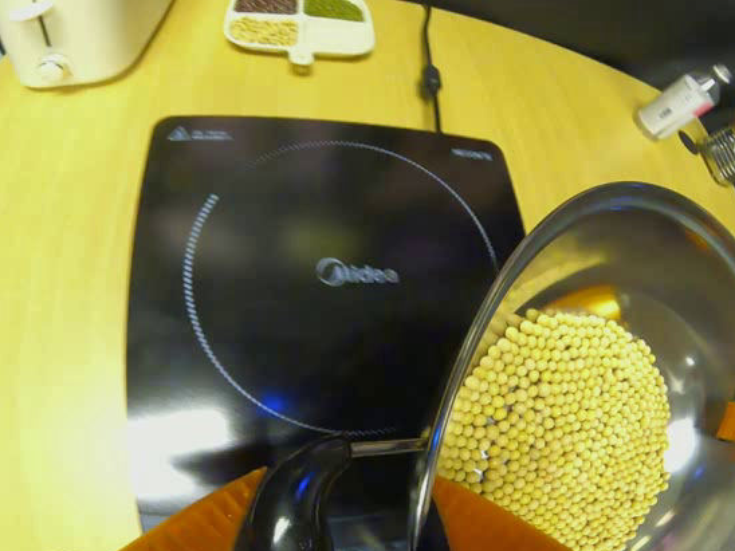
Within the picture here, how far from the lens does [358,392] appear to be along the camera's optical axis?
0.233 m

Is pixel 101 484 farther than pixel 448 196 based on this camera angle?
No

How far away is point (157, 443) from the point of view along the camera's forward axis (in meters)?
0.193

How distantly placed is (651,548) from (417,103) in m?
0.462

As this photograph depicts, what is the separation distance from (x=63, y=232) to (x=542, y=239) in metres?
0.298

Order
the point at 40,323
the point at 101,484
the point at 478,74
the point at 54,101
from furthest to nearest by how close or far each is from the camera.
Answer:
the point at 478,74 > the point at 54,101 > the point at 40,323 > the point at 101,484

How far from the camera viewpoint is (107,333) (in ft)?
0.775

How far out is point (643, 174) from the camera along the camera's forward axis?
480 mm

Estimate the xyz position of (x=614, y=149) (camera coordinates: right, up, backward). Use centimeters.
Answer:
(32.7, 19.1, -47.6)

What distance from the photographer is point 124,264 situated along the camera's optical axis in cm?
25.6

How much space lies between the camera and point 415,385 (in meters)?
0.244

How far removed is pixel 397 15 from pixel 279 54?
189 mm

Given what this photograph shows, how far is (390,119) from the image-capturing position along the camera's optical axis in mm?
373

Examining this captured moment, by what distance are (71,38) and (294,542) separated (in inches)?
15.64

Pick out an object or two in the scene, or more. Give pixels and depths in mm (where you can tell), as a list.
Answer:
- ring [195,276]
- bottle [683,102]
- worktop [19,342]: 213 mm
- pot [639,342]: 213 mm
- cooktop [289,276]: 244 mm
- small wire rack [732,154]

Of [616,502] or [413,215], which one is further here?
[413,215]

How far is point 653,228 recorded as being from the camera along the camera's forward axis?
177mm

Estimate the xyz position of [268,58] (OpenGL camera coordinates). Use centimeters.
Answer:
(-9.2, 24.2, -36.1)
